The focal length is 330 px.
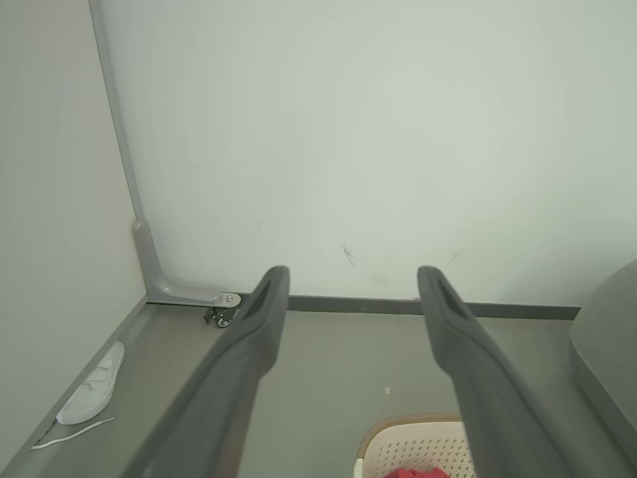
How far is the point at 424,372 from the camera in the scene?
69.4 cm

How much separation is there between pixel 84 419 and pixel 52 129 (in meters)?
0.484

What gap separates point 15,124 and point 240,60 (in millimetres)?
340

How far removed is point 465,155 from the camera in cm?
63.7

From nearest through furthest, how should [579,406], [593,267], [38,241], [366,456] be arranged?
[366,456]
[38,241]
[579,406]
[593,267]

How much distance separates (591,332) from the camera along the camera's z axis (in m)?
0.558

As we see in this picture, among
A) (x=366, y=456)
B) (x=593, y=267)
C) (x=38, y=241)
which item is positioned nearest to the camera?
(x=366, y=456)

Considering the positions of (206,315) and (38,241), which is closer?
(38,241)

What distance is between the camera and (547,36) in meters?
0.512

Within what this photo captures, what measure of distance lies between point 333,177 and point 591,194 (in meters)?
0.586

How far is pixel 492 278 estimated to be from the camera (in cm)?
78.7

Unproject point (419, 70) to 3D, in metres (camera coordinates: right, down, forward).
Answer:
(0.184, -0.312, 0.568)

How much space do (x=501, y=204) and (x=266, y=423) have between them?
656 mm

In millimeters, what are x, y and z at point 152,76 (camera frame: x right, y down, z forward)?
(-304, -299, 617)

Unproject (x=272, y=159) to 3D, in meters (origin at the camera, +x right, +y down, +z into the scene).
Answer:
(-0.093, -0.164, 0.677)

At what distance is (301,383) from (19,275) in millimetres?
490

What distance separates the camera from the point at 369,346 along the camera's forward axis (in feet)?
2.500

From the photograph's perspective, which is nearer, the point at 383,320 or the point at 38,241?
the point at 38,241

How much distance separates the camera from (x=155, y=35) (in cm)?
58.4

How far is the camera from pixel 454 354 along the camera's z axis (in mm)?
73

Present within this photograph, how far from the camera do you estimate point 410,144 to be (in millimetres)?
637

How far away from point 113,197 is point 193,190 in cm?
14.3
